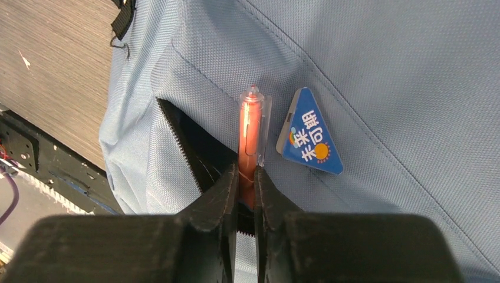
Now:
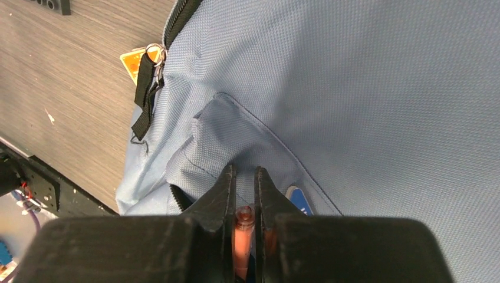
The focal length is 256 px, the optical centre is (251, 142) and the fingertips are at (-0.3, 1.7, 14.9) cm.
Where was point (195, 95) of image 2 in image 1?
out of view
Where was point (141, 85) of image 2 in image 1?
out of view
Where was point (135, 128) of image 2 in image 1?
[115, 25]
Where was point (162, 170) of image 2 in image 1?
[151, 79]
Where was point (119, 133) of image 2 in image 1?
[103, 73]
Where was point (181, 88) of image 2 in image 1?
out of view
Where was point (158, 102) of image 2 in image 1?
out of view
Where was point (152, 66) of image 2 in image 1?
out of view
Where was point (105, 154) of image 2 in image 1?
[88, 100]
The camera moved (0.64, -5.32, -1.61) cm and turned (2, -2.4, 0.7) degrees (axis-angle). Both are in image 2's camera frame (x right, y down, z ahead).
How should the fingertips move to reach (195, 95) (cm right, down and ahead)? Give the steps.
Same point in image 1: out of view, so can't triangulate
Depth by eye ≈ 13.2 cm
Right of the camera = (x − centre x) × depth / focal length = (195 − 251) × 13.2 / 256 = -2.9 cm
Down from the camera = (y − centre y) × depth / focal length = (95 − 142) × 13.2 / 256 = -2.4 cm
From the fingertips = (right, down, depth) − fingertips = (-2.9, -2.4, 13.2) − (-0.3, 1.7, 14.9) = (-2.6, -4.1, -1.7) cm
Would closing now pinch that exact spot? no
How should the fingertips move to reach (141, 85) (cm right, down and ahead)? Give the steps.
Same point in image 1: out of view, so can't triangulate
Depth by eye ≈ 14.8 cm
Right of the camera = (x − centre x) × depth / focal length = (141 − 251) × 14.8 / 256 = -6.4 cm
Down from the camera = (y − centre y) × depth / focal length = (85 − 142) × 14.8 / 256 = -3.3 cm
From the fingertips = (right, down, depth) − fingertips = (-6.4, -3.3, 14.8) − (-0.3, 1.7, 14.9) = (-6.1, -5.0, -0.1) cm
Would closing now pinch that exact spot? no
